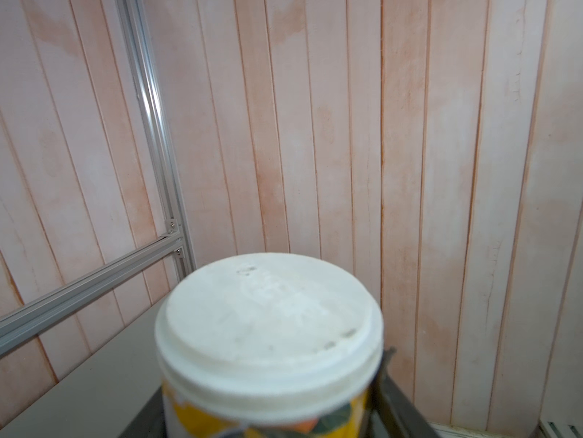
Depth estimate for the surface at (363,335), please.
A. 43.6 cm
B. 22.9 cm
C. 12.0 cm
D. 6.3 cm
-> D
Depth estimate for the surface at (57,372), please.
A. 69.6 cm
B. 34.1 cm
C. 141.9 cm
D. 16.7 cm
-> B
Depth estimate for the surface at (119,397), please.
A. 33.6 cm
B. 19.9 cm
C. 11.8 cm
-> B
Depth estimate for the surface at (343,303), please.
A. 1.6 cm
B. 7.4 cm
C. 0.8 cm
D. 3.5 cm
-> B
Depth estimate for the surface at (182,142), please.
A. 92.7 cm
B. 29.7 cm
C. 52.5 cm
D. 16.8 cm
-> C
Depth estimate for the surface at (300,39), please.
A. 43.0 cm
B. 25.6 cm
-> A
